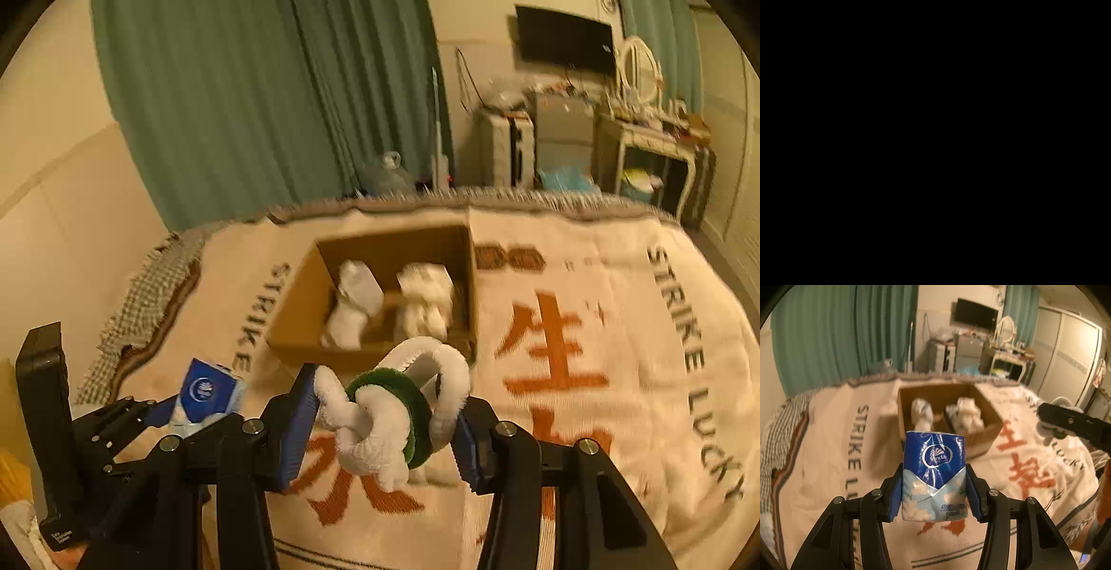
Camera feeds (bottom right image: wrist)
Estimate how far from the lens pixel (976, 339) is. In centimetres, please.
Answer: It's 148.0 cm away.
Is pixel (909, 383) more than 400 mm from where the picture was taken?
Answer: Yes
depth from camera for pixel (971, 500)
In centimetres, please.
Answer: Close to 8.3 cm.
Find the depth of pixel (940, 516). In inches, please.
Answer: It's 3.4 in away.
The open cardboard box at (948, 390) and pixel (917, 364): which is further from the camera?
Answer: Pixel (917, 364) is further.
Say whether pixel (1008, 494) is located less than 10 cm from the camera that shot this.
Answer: No
